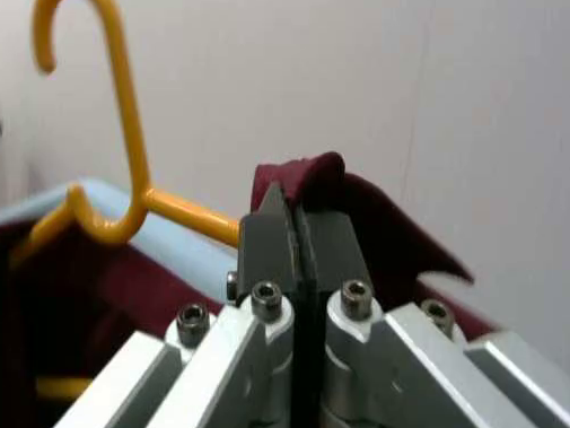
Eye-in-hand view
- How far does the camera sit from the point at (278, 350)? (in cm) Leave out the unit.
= 9.0
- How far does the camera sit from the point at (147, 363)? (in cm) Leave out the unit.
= 7.3
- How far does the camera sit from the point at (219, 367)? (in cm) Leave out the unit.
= 7.2
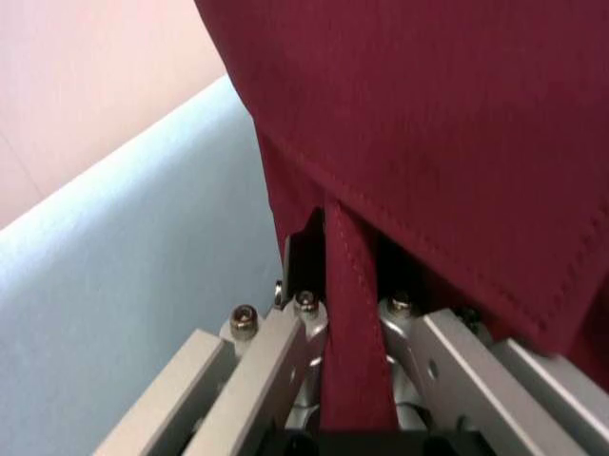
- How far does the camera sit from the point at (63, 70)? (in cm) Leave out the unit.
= 47.9
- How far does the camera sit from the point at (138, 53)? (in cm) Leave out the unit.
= 56.3
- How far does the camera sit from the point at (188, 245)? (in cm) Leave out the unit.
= 57.5
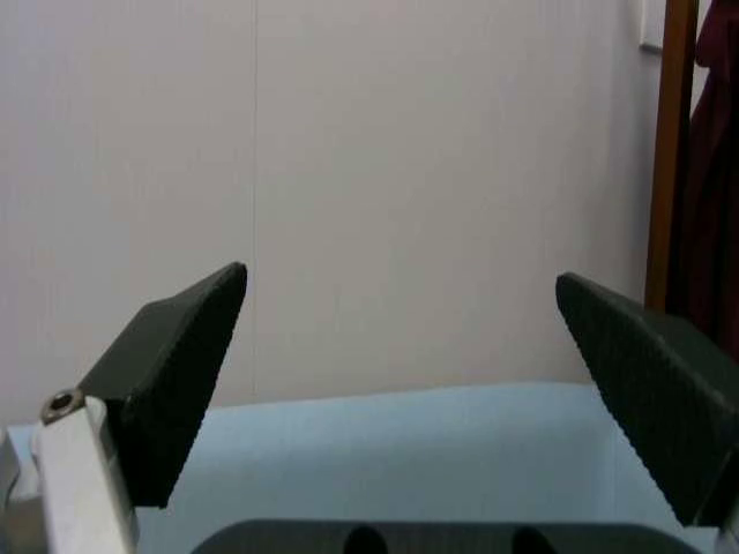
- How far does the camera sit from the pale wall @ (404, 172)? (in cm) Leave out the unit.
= 63.6
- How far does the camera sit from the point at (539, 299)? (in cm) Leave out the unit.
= 73.1
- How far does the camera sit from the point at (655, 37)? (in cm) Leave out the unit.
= 76.4
